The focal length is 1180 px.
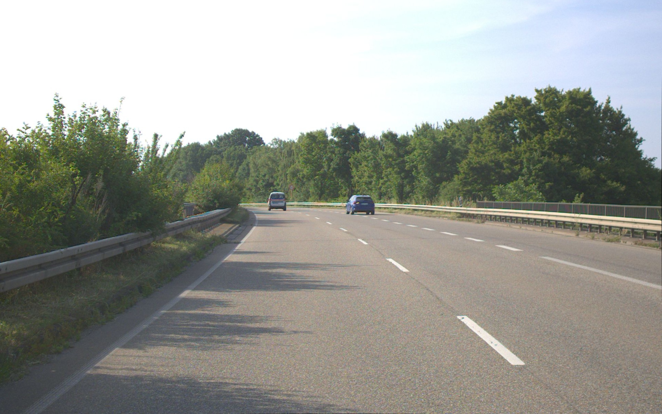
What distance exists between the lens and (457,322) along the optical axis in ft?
45.5

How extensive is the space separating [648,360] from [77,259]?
24.2 feet

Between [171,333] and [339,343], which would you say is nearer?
[339,343]

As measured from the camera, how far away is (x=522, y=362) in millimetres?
10667

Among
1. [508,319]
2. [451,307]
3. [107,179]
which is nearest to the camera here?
[508,319]

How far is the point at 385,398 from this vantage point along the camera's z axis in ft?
28.9

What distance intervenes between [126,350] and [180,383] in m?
2.12

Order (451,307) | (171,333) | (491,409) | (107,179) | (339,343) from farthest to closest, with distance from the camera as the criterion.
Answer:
(107,179) → (451,307) → (171,333) → (339,343) → (491,409)

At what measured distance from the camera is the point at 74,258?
1466 cm

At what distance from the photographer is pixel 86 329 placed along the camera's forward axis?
12.4m

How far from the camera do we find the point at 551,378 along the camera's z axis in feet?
31.6

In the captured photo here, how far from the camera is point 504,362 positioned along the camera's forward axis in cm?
1069

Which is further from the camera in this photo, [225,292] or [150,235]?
[150,235]

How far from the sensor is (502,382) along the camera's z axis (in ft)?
31.3

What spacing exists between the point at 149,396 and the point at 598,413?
10.8 feet

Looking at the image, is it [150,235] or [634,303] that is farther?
[150,235]

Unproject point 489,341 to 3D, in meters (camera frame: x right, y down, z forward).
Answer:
(1.64, 1.40, 12.06)

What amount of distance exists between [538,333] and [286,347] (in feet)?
9.85

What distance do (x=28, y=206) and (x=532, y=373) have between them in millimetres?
6296

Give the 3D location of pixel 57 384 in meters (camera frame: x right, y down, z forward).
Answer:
(-2.14, 1.42, 9.32)

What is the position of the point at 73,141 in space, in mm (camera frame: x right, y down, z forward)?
(-4211, -997, 19473)

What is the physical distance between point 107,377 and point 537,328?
218 inches

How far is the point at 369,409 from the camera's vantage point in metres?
8.37
